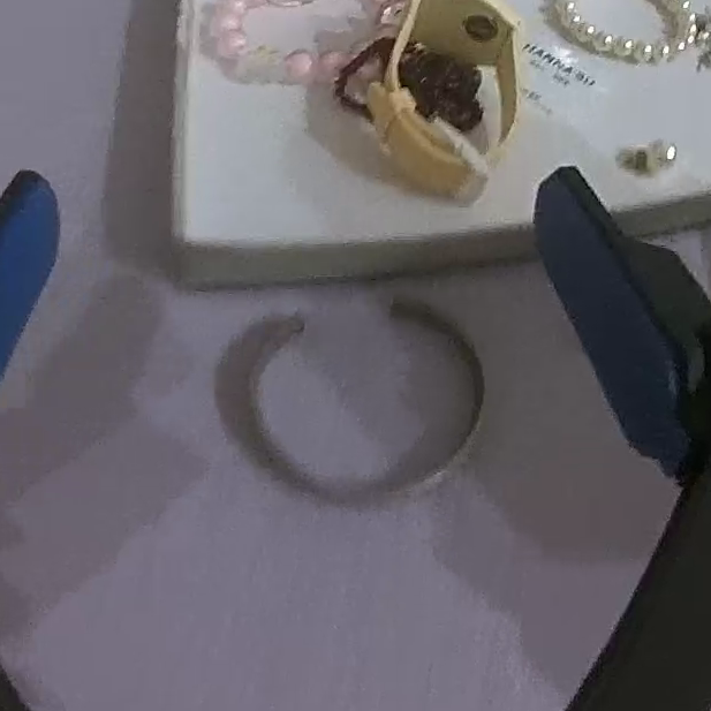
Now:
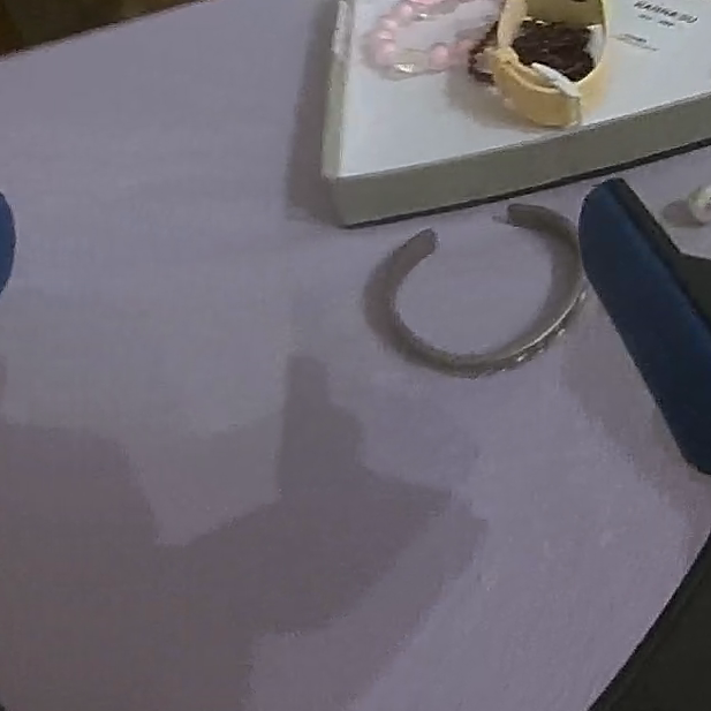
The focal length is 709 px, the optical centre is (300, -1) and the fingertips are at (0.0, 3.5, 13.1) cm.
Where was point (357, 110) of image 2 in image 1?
[198, 119]
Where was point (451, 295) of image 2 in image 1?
[322, 402]
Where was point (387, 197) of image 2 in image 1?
[249, 264]
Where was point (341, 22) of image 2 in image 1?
out of view
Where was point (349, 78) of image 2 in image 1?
[190, 74]
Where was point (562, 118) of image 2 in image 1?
[457, 188]
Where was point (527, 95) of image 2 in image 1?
[421, 155]
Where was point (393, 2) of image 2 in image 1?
out of view
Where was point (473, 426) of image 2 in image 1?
[347, 567]
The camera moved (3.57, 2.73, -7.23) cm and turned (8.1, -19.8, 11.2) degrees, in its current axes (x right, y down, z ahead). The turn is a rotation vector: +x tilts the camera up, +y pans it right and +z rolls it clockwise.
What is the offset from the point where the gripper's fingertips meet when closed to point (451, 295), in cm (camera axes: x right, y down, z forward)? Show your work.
Same point in image 1: (322, 402)
Lens distortion: too large to triangulate
Estimated depth ≈ 21.2 cm
Right of the camera ≈ 4.9 cm
Down from the camera ≈ 9.6 cm
Offset = (right, down, depth) - fingertips = (4.9, 9.6, 21.2) - (0.0, 3.5, 13.1) = (4.9, 6.1, 8.1) cm
Between the fingers? no
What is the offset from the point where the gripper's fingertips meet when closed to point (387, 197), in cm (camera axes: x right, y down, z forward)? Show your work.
Same point in image 1: (249, 264)
Lens distortion: small
With the camera's turn undone = (249, 264) rotated by (-8.1, 19.8, -11.2) degrees = (574, 383)
Parallax in x = 574 - 387 = 187 px
Pixels from centre = 574 - 300 = 274 px
Depth = (focal length · move right - pixels from centre · move ahead) / parallax = (709 · 3.57 - 274 · (-7.23)) / 187 = (2531.13 - (-1981.02)) / 187 = 4512.15 / 187 = 24.1 cm
Right of the camera ≈ 3.1 cm
Down from the camera ≈ 7.0 cm
Offset = (right, down, depth) - fingertips = (3.1, 7.0, 24.1) - (0.0, 3.5, 13.1) = (3.1, 3.5, 11.0) cm
Between the fingers? no
